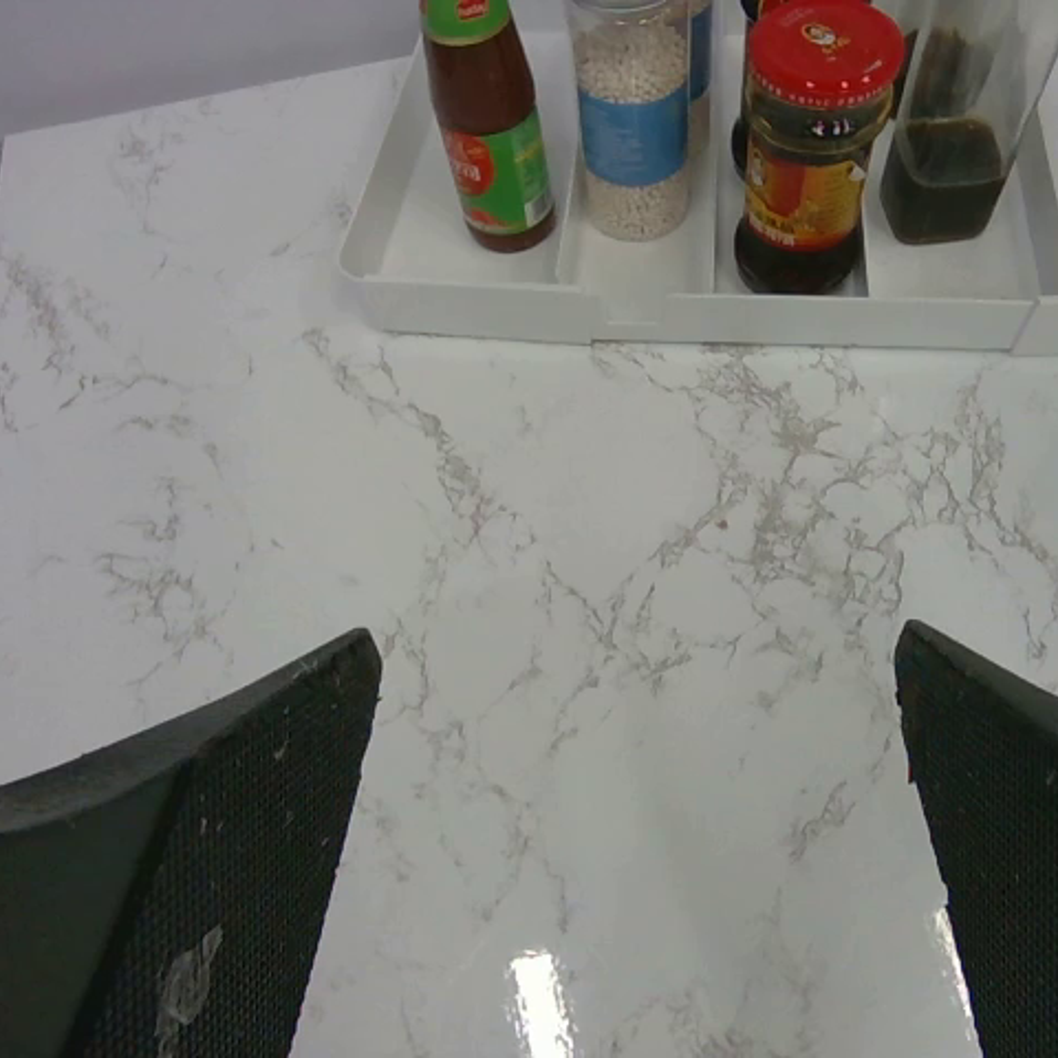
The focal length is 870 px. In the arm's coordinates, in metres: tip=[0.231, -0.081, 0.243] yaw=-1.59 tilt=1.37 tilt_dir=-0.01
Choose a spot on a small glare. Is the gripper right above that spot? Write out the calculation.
Small glare: pixel (545, 1026)
Where the gripper would land: (668, 843)
Error right in the image ~ -0.049 m
Error up in the image ~ -0.067 m
Image right, in the arm's axes = (cos(yaw), sin(yaw)) = (cos(-1.59), sin(-1.59)) = (-0.019, -1.000)
Image up, in the arm's axes = (-sin(yaw), cos(yaw)) = (1.000, -0.019)
Move = error right * image right + error up * image up = -0.049 * (-0.019, -1.000) + (-0.067) * (1.000, -0.019) = (-0.066, 0.050) m
Target = tip + move = (0.231, -0.081) + (-0.066, 0.050) = (0.165, -0.031) m
Length of the move = sqrt((-0.066)**2 + 0.050**2) = 0.083 m
Lined up (within 0.02 m)? 0.083 >= 0.02, so no
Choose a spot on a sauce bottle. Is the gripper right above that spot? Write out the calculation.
Sauce bottle: pixel (481, 78)
Where the gripper would land: (668, 843)
Error right in the image ~ -0.079 m
Error up in the image ~ 0.328 m
Image right, in the arm's axes = (cos(yaw), sin(yaw)) = (cos(-1.59), sin(-1.59)) = (-0.019, -1.000)
Image up, in the arm's axes = (-sin(yaw), cos(yaw)) = (1.000, -0.019)
Move = error right * image right + error up * image up = -0.079 * (-0.019, -1.000) + 0.328 * (1.000, -0.019) = (0.330, 0.073) m
Target = tip + move = (0.231, -0.081) + (0.330, 0.073) = (0.561, -0.008) m
Length of the move = sqrt(0.330**2 + 0.073**2) = 0.338 m
Lined up (within 0.02 m)? 0.338 >= 0.02, so no
